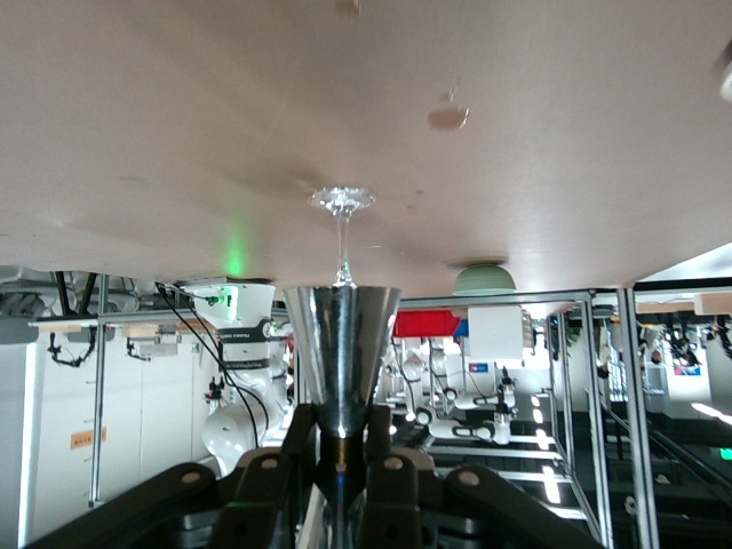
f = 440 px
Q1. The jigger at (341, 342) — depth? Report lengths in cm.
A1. Estimated at 14 centimeters.

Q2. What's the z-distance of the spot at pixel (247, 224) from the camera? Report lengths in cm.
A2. Its depth is about 55 centimeters.

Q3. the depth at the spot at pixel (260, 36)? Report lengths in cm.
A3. It's 21 centimeters away.

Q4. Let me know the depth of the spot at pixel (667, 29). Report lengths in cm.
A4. About 21 centimeters from the camera.

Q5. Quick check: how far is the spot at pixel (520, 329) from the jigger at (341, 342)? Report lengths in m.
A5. That's roughly 2.30 meters.

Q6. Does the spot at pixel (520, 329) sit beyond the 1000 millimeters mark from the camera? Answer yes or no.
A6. Yes

